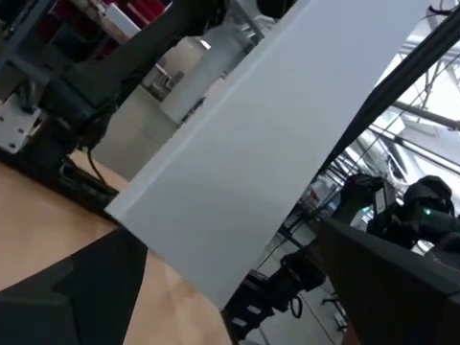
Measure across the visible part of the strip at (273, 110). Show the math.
Actual size ≈ 4.8 cm
Edges: (230, 73), (327, 157)
Size in pixels = sqrt((327 - 230)^2 + (157 - 73)^2) = 128 px
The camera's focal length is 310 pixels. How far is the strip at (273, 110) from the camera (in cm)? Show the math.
Distance = focal length * actual size / size in pixels = 310 * 4.8 / 128 = 11.6 cm
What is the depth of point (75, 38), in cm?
275.4
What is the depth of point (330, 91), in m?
0.117
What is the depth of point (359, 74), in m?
0.123
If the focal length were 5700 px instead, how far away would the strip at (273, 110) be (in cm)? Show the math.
Distance = focal length * actual size / size in pixels = 5700 * 4.8 / 128 = 213.8 cm
